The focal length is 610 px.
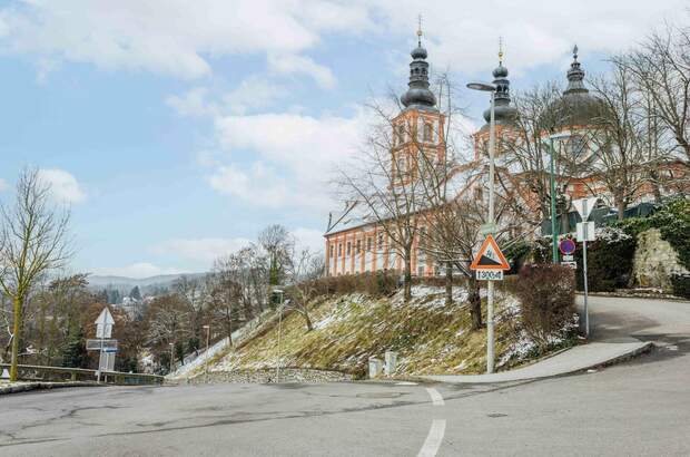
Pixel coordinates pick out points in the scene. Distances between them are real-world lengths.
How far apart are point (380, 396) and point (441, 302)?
24607mm

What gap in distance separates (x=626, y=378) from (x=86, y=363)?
76.0 metres

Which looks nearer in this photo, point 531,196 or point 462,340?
point 462,340

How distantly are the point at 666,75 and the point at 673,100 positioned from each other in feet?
4.22

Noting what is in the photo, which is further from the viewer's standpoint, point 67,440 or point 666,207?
point 666,207

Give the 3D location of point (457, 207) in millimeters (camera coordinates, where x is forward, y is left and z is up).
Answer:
(24703, -4592, 837)

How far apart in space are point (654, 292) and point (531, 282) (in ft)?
43.9

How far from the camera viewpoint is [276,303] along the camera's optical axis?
76250 mm

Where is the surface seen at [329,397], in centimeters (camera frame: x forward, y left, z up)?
(1046, 26, -290)

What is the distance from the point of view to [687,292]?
24578mm

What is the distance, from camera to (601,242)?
2925 cm

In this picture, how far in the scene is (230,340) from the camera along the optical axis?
67.6 meters

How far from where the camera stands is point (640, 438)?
5770 mm

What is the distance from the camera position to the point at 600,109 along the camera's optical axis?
3750cm

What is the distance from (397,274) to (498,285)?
18515 mm

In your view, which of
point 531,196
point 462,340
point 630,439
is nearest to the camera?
point 630,439

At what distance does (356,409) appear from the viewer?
854 centimetres

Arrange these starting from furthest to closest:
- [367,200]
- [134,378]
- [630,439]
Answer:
[134,378] > [367,200] > [630,439]

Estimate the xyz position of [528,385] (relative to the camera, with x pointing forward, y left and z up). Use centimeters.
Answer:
(1081, -326, -278)

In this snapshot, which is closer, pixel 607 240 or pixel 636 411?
pixel 636 411

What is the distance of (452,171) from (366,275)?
79.8 ft

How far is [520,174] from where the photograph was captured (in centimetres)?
3762

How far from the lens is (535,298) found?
53.1ft
